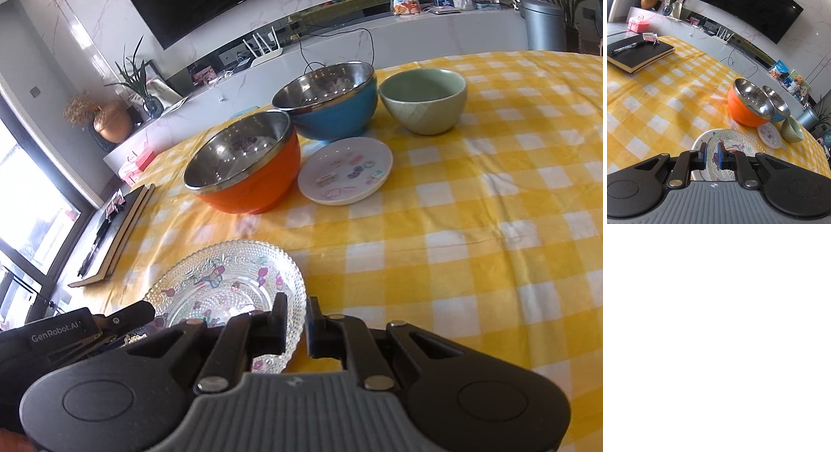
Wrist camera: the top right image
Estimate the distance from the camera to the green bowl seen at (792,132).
I'd say 0.332 m.

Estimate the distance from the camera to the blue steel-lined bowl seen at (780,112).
I'd say 0.323 m.

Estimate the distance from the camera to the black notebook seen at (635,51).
I'd say 0.239 m.

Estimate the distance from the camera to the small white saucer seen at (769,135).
I'd say 0.332 m.

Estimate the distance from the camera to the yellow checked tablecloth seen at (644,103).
I'd say 0.195 m.

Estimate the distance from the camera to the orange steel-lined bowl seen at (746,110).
I'd say 0.244 m.

